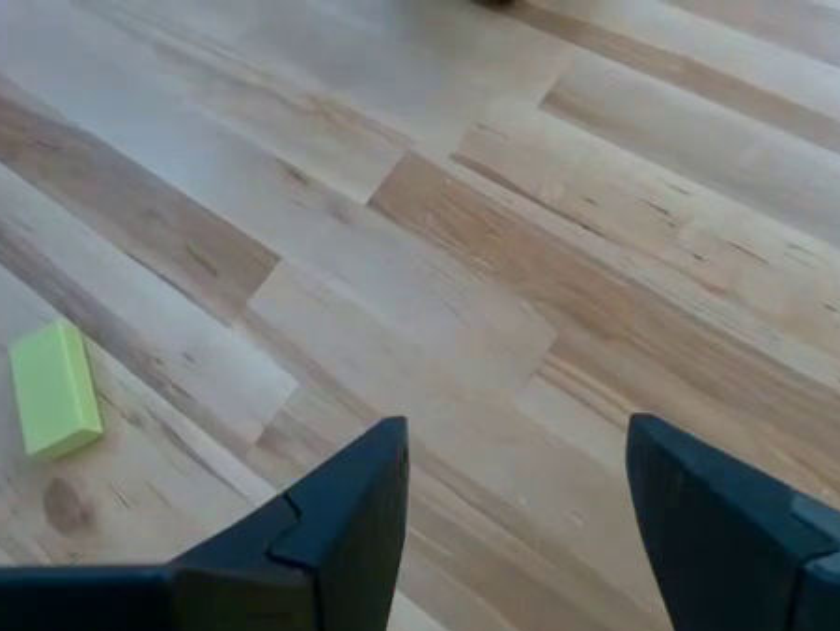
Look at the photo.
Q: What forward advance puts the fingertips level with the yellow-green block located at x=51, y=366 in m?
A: 0.167 m
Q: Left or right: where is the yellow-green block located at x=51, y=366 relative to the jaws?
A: left
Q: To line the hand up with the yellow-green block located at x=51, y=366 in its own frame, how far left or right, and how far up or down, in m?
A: 0.210 m to the left, 0.057 m down
